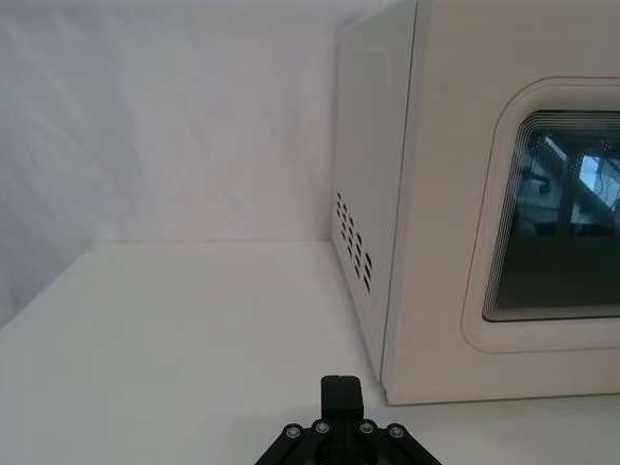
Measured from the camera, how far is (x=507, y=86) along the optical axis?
19.4cm

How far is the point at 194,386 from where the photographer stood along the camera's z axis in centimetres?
30.5

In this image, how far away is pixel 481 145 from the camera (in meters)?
0.204

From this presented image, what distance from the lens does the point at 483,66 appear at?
0.189 metres

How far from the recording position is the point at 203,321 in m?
0.379

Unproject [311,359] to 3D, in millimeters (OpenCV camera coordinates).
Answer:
(1, 102, 337)

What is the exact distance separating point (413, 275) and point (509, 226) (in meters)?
0.059

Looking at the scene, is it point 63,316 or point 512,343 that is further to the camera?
point 63,316

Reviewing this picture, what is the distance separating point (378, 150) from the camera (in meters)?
0.276

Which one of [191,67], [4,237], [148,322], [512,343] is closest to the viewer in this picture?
[512,343]

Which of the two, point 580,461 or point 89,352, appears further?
point 89,352

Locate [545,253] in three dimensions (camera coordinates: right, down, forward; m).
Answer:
(0.134, 0.012, 0.238)

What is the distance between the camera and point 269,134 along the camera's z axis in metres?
0.501

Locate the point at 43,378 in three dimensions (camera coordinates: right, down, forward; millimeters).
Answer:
(-195, 107, 307)

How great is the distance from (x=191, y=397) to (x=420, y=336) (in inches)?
6.52

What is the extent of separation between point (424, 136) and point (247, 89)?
327 mm

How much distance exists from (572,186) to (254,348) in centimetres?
25.5

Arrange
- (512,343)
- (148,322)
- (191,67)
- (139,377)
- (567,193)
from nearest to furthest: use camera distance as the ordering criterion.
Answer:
(567,193)
(512,343)
(139,377)
(148,322)
(191,67)

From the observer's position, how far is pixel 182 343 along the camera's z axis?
35.1 cm

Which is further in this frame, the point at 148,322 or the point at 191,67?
the point at 191,67

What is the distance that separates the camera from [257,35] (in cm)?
45.8

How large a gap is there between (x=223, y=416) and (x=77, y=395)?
0.350 feet

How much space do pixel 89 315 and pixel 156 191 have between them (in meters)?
0.188
